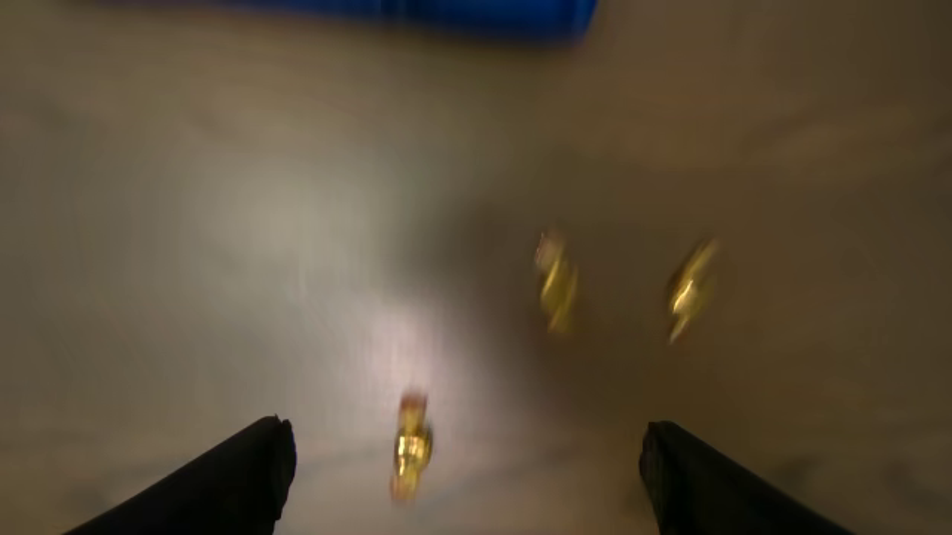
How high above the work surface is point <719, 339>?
approximately 0.000 m
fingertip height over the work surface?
approximately 0.186 m
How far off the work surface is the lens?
approximately 0.283 m
